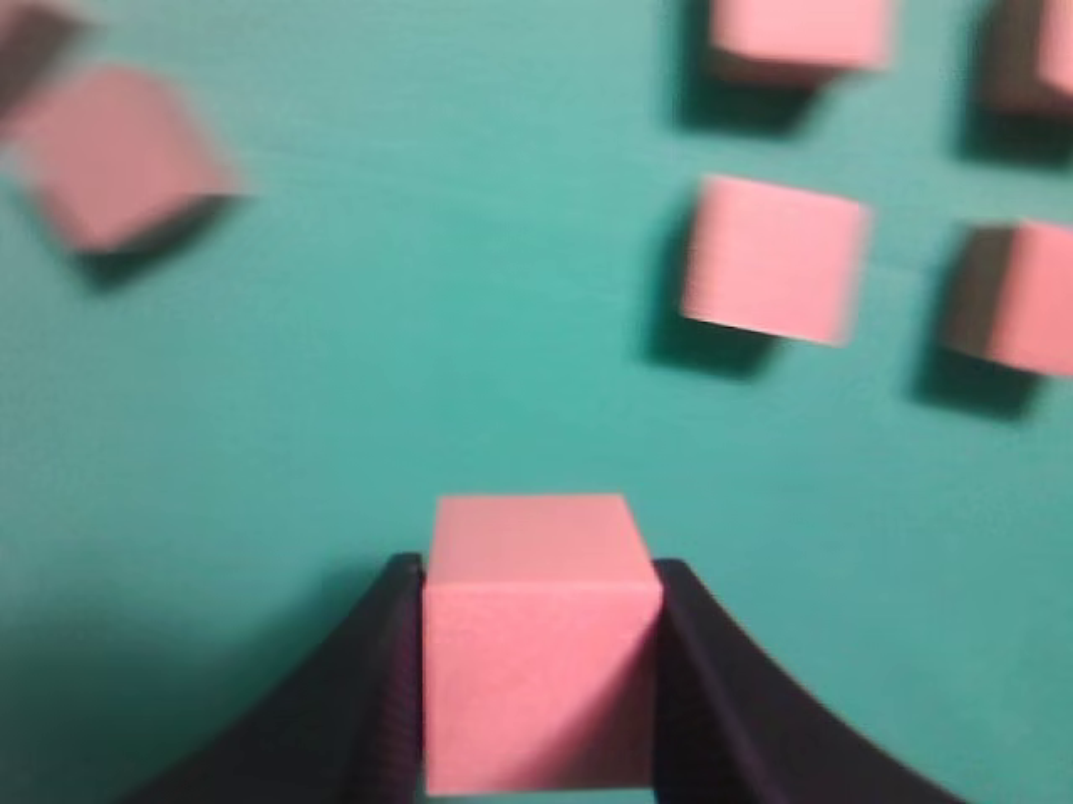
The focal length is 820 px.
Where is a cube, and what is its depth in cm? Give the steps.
Location: (537, 645)
Edges: (423, 644), (653, 644)
Size in pixels = 653 - 423 = 230 px
Actual size ≈ 2.9 cm
Distance from the camera = focal length · actual size / size in pixels = 820 · 2.9 / 230 = 10.3 cm
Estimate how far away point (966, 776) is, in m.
0.222
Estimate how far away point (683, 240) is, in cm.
19.7
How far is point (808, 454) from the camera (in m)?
0.206
